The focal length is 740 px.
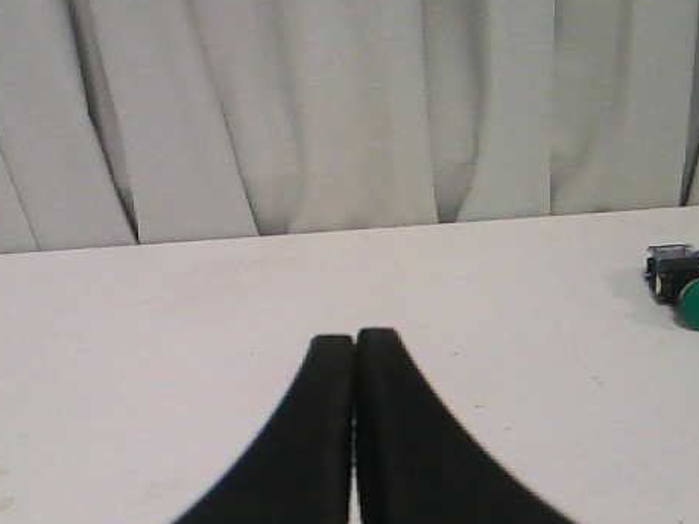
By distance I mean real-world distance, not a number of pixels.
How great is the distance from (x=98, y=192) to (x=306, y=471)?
2.123 feet

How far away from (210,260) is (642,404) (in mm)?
383

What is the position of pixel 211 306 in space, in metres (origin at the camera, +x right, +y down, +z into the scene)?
(-0.109, 0.034, 0.596)

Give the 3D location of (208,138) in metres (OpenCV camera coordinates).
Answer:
(-0.122, -0.107, 0.647)

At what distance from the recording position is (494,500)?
0.07 meters

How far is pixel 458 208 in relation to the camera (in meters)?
0.68

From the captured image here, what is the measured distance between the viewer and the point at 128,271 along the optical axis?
66.4 centimetres

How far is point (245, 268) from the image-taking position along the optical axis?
2.127 ft

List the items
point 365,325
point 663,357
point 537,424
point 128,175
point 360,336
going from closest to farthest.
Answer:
point 360,336
point 537,424
point 663,357
point 365,325
point 128,175

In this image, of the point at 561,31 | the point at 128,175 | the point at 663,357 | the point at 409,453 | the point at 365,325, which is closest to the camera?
the point at 409,453

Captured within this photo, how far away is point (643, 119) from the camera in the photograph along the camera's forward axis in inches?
24.61

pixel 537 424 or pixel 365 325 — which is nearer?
pixel 537 424

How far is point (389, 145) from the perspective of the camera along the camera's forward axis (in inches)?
25.35

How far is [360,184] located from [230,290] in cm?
15.2

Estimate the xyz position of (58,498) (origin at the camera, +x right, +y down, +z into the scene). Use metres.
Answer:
(-0.159, 0.129, 0.426)

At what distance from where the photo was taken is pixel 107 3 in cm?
58.7

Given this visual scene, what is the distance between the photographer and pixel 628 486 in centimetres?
38.7

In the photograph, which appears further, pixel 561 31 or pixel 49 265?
pixel 49 265

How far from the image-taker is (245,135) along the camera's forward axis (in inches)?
25.65

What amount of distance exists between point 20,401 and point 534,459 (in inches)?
13.12

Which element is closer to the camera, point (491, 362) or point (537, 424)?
point (537, 424)

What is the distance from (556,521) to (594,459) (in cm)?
36.6

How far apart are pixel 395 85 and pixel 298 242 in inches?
6.69
